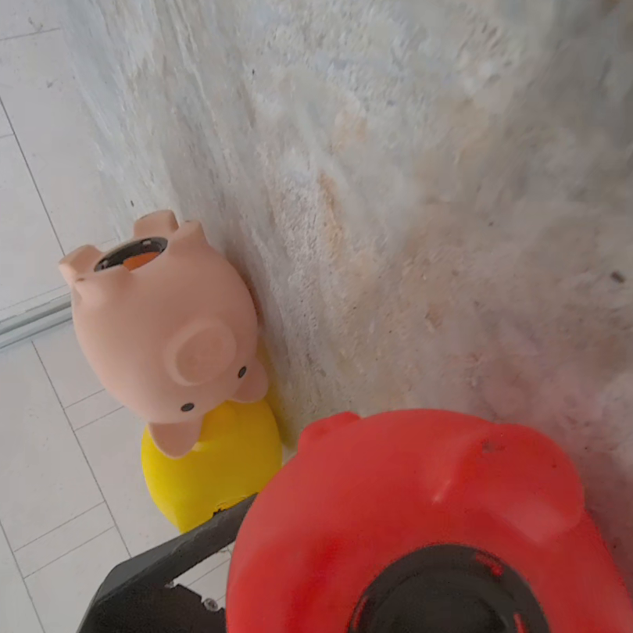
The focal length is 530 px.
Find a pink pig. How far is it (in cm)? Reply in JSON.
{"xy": [166, 314], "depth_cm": 27.6}
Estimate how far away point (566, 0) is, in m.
0.10
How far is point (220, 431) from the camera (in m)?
0.34
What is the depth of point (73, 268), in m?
0.31
